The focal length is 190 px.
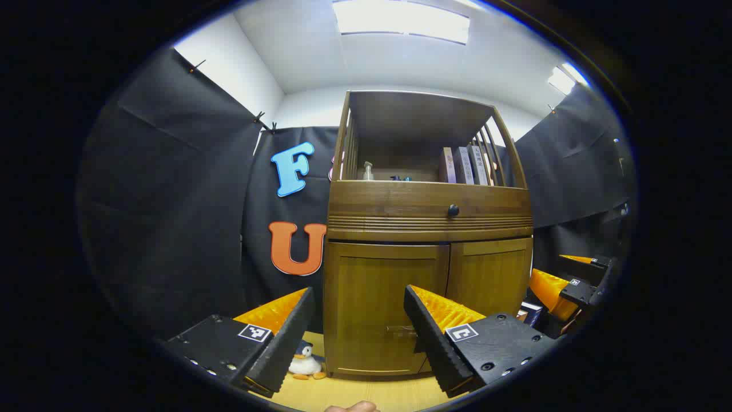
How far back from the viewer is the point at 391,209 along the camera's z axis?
1.247 feet

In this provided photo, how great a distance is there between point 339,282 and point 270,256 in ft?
1.983

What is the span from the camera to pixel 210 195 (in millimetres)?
575

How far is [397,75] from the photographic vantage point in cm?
138.3

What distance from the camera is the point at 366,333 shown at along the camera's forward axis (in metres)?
0.326

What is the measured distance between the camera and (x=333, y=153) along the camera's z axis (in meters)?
0.946

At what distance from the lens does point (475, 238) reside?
354 mm

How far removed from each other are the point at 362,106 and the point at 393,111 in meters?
0.122

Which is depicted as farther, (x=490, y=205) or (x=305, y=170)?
(x=305, y=170)

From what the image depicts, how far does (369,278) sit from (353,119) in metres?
0.662

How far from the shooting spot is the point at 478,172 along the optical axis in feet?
2.094

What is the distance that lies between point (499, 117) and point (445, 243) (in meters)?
0.627

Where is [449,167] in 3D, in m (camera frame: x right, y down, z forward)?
(0.338, -0.183, 0.656)

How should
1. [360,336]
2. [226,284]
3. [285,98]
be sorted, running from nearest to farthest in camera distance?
1. [360,336]
2. [226,284]
3. [285,98]

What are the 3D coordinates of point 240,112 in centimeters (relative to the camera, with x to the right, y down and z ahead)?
(-67.3, -59.0, 68.7)

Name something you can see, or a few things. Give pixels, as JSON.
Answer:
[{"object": "floor", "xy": [366, 395]}, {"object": "toy penguin", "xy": [306, 361]}]

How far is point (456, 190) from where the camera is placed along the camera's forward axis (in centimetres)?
38.5

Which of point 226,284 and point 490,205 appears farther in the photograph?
point 226,284
